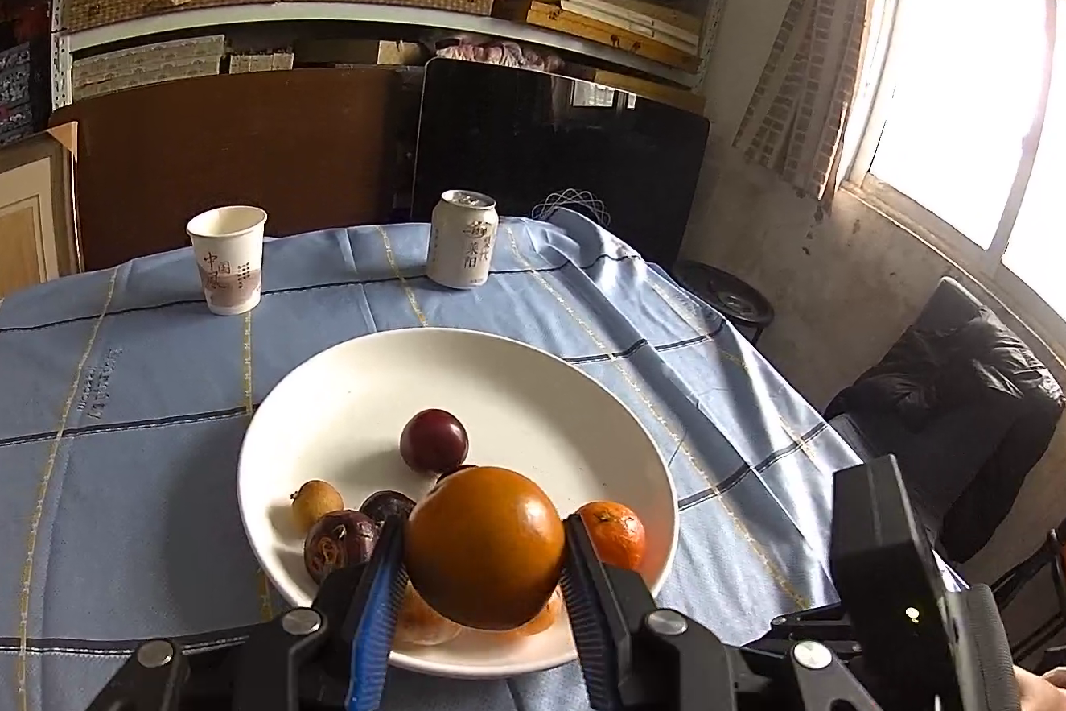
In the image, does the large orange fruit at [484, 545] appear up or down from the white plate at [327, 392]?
Down
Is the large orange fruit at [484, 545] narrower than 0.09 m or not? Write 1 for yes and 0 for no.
1
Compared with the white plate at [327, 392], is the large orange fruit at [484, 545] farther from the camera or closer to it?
Closer
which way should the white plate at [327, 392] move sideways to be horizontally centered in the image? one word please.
Right
